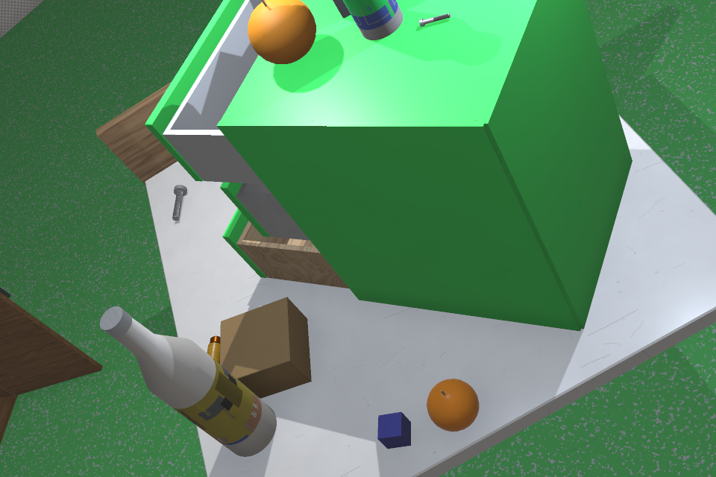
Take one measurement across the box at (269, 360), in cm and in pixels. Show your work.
Actual span ~ 11.9 cm
Opposite edges: (253, 310), (280, 392)
Apparent span = sqrt((280 - 253)**2 + (392 - 310)**2) = 86 px
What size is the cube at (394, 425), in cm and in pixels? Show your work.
Actual span ~ 4.1 cm
Opposite edges: (394, 413), (394, 447)
Apparent span = 447 - 413 = 34 px
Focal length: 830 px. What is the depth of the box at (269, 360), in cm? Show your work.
Distance = focal length * actual span / apparent span = 830 * 11.9 / 86 = 114.8 cm
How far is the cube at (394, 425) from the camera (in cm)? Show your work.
Distance = focal length * actual span / apparent span = 830 * 4.1 / 34 = 100.1 cm
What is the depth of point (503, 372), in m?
1.011
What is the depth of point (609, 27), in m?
2.270
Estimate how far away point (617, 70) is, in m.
2.166
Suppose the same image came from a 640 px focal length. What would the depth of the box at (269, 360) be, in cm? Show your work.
Distance = focal length * actual span / apparent span = 640 * 11.9 / 86 = 88.6 cm
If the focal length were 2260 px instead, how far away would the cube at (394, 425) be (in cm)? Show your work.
Distance = focal length * actual span / apparent span = 2260 * 4.1 / 34 = 272.5 cm
